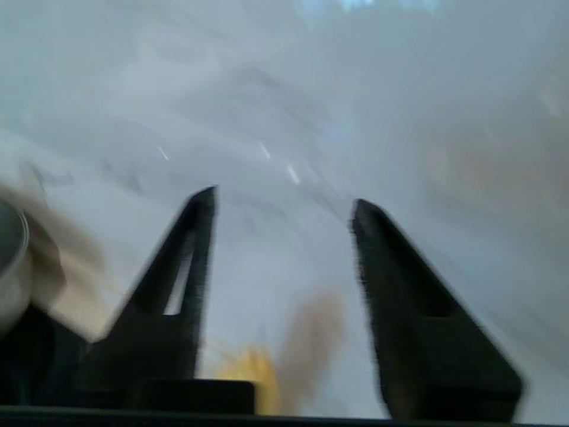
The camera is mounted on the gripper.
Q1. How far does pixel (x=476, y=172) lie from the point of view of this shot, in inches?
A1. 8.8 in.

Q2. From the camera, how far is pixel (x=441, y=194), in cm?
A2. 23.2 cm.

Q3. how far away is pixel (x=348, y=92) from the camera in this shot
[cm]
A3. 23.6 cm.

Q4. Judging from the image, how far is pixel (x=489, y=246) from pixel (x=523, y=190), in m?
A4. 0.035 m.

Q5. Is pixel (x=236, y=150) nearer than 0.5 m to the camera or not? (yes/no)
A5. Yes.

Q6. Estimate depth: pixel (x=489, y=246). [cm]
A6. 22.9 cm.

